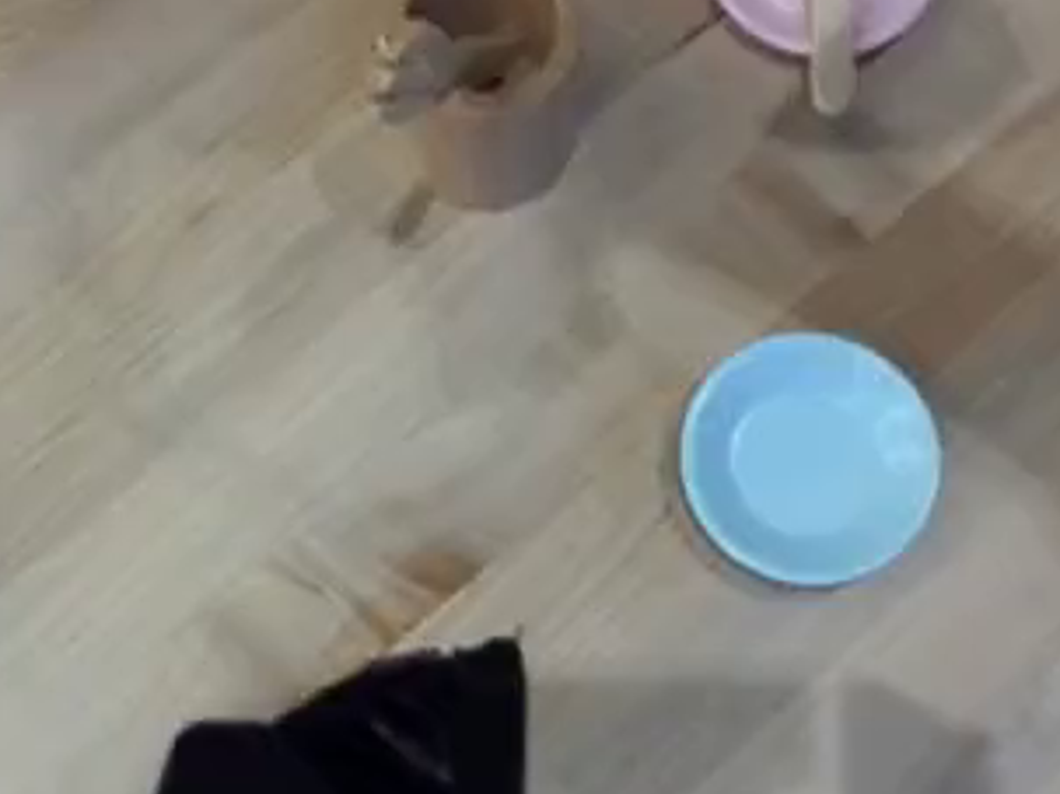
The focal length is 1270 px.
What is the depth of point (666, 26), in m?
0.42
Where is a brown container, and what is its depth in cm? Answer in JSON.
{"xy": [495, 131], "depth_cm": 36.8}
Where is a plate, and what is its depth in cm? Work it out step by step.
Position in the image: (806, 431)
Edges: (680, 459), (939, 459)
Apparent span = 939 - 680 = 259 px
Physical span ~ 7.9 cm
Distance from the camera = focal length * physical span / apparent span = 1270 * 7.9 / 259 = 38.7 cm
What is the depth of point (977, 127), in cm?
42.0
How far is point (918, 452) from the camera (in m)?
0.39
